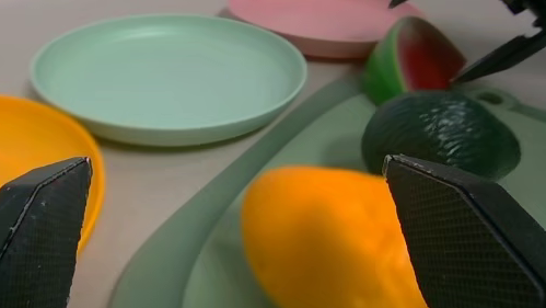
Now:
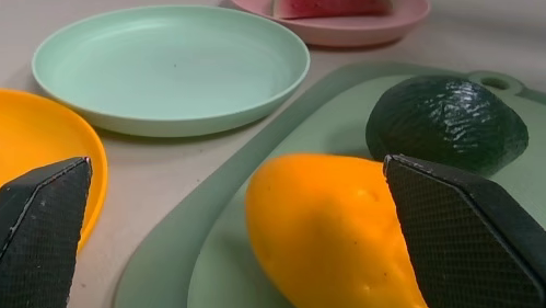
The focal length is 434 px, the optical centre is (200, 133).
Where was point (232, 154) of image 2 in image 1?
[229, 163]
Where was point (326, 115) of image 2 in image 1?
[323, 127]
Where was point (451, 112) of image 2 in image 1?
[445, 127]
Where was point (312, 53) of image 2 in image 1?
[309, 64]
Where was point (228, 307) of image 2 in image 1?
out of view
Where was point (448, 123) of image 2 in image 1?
[442, 137]
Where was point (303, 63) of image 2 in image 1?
[301, 74]
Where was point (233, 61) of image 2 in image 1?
[231, 71]
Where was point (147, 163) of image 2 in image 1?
[144, 171]
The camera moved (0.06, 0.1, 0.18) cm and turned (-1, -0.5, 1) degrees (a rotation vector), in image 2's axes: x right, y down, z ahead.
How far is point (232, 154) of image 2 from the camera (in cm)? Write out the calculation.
Match in image 1: (229, 163)
Lens distortion: small
With the camera's turn undone = (229, 163) rotated by (1, 0.5, -1) degrees = (233, 155)
Disparity in x = 233 - 232 = 1 px, too small to triangulate
Depth ≈ 23.7 cm
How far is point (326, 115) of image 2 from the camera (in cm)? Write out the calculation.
Match in image 1: (323, 127)
Lens distortion: small
With the camera's turn undone = (323, 127) rotated by (1, 0.5, -1) degrees = (327, 117)
Disparity in y = 117 - 115 = 2 px, too small to triangulate
Depth ≈ 25.8 cm
